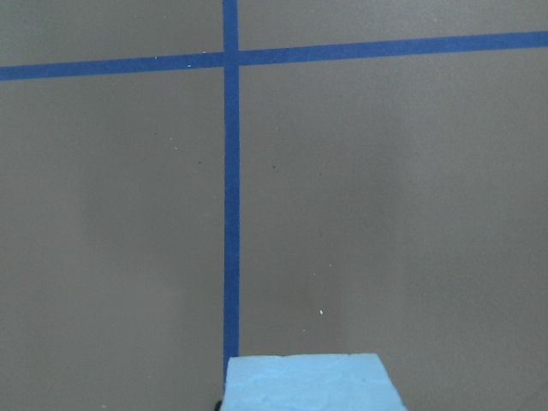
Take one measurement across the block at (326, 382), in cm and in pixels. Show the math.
Real size ≈ 6.2 cm
Edges: (226, 382), (390, 382)
Size in pixels = 390 − 226 = 164 px
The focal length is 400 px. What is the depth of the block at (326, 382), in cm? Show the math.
Depth = focal length × real size / size in pixels = 400 × 6.2 / 164 = 15.1 cm
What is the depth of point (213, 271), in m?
0.26
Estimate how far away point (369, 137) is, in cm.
25.2
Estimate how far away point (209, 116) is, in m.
0.26
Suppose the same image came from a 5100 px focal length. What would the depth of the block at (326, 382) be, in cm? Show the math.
Depth = focal length × real size / size in pixels = 5100 × 6.2 / 164 = 192.8 cm
